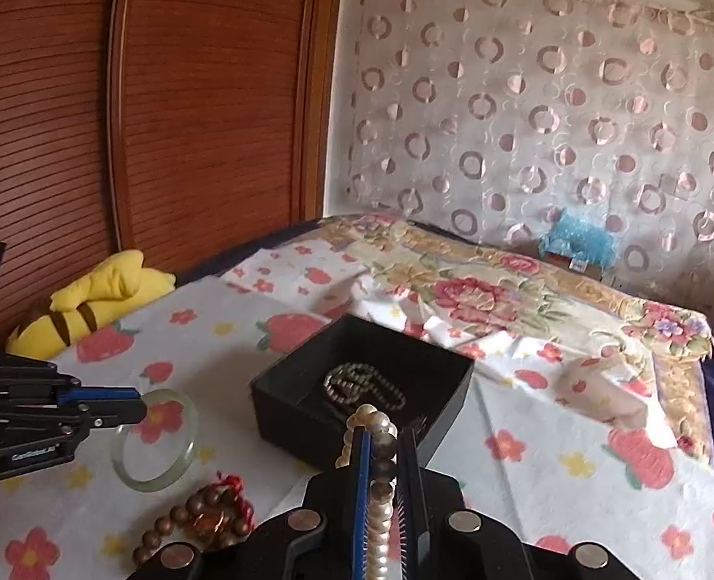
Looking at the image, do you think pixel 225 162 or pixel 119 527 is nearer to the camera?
pixel 119 527

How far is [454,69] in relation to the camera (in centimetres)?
183.9

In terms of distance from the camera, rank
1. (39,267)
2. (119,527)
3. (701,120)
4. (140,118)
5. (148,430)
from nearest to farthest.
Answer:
(119,527) < (148,430) < (39,267) < (140,118) < (701,120)

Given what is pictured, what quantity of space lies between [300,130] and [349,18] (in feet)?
3.956

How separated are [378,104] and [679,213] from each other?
5.465 ft

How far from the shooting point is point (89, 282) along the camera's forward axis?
0.618m

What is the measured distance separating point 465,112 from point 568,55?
2.047 feet

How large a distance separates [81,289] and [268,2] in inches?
38.60

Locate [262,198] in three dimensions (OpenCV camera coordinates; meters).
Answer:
(-0.314, -0.307, 1.314)

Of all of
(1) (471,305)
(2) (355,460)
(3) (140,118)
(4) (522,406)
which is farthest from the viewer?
(1) (471,305)

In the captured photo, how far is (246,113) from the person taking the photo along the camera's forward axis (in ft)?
3.693

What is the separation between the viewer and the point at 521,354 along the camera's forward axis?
2.883 ft

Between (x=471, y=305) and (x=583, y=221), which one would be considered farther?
(x=583, y=221)

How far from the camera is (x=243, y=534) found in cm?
21.5

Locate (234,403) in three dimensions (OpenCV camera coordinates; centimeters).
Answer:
(-10.8, 9.6, 33.6)

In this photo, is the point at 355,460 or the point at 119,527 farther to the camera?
the point at 119,527

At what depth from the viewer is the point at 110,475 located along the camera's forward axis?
0.250m

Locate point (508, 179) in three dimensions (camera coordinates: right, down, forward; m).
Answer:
(0.751, -0.574, 1.925)

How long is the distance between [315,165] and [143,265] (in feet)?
5.024

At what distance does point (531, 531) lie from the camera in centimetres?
22.7

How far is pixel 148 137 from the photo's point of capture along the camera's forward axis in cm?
86.8

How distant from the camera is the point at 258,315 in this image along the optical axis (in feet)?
1.536

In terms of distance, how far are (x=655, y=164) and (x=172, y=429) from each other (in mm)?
2082
